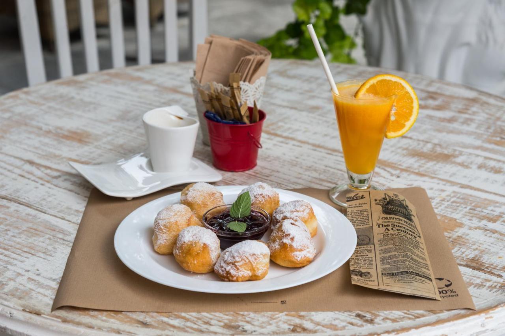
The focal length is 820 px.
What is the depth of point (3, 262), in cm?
86.2
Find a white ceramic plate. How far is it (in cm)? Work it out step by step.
Location: (275, 278)
Edges: (116, 250), (354, 246)
Span in pixels = sqrt((354 - 116)**2 + (250 - 246)**2) = 238 px
Physical span ~ 24.9 cm
Depth = focal length * physical span / span in pixels = 820 * 24.9 / 238 = 85.8 cm
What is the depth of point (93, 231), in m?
0.914
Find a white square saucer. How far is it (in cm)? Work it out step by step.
Location: (141, 176)
Edges: (72, 167), (221, 176)
Span in pixels = sqrt((221 - 72)**2 + (176 - 167)**2) = 149 px
Physical span ~ 18.6 cm
Depth = focal length * physical span / span in pixels = 820 * 18.6 / 149 = 102.4 cm
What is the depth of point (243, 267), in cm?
80.8
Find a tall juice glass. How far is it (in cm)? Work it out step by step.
Location: (359, 135)
Edges: (344, 206), (364, 80)
Span in pixels = sqrt((364 - 344)**2 + (206 - 80)**2) = 128 px
Physical span ~ 15.3 cm
Depth = focal length * physical span / span in pixels = 820 * 15.3 / 128 = 98.0 cm
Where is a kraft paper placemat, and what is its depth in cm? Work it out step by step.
Location: (322, 294)
Edges: (67, 266), (461, 278)
Span in pixels = sqrt((461 - 67)**2 + (278 - 266)**2) = 394 px
Physical span ~ 39.8 cm
Depth = focal length * physical span / span in pixels = 820 * 39.8 / 394 = 82.8 cm
